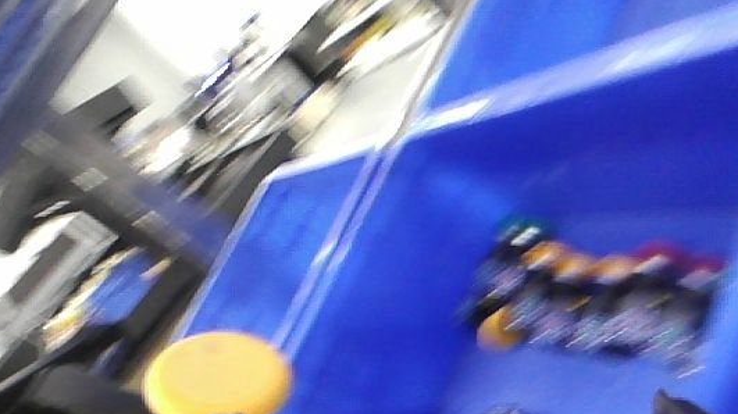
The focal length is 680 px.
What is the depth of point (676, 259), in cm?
47.7
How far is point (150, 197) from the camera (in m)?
0.995
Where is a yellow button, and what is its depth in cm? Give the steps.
Location: (221, 373)
Endpoints: (143, 379), (292, 379)
Span in pixels = 292 - 143 = 149 px
Real span: about 4.2 cm
Distance = focal length * real span / span in pixels = 680 * 4.2 / 149 = 19.2 cm
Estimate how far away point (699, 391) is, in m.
0.243
